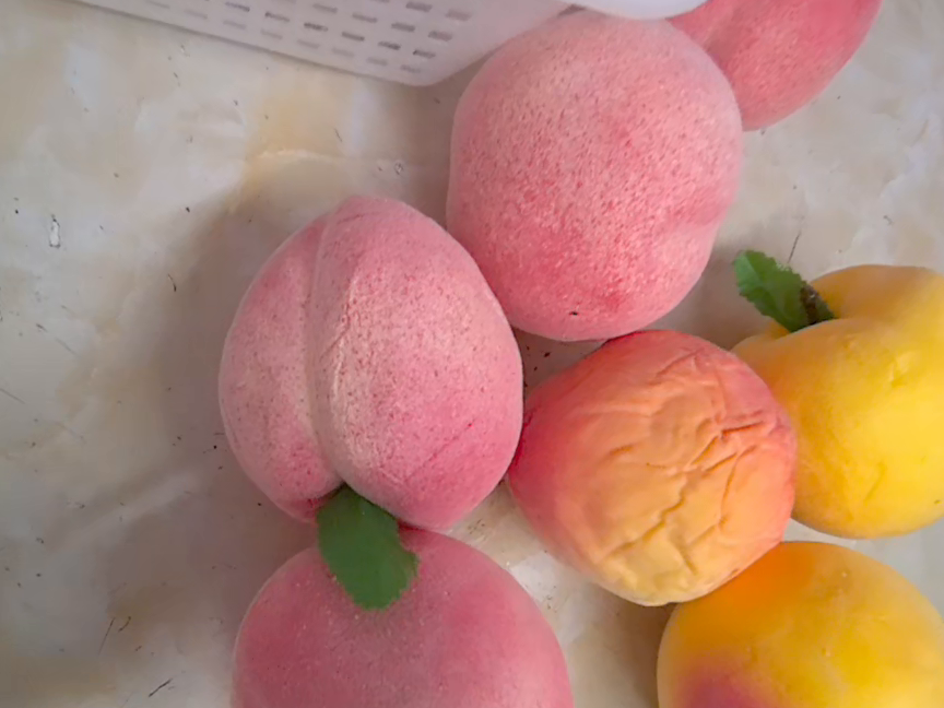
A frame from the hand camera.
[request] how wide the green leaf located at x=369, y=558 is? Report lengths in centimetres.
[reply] 1.7 centimetres.
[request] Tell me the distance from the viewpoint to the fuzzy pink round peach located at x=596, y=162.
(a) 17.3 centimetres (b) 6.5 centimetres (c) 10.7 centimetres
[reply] a
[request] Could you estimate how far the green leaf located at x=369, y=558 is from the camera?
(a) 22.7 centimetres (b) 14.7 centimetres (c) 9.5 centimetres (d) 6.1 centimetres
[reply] b
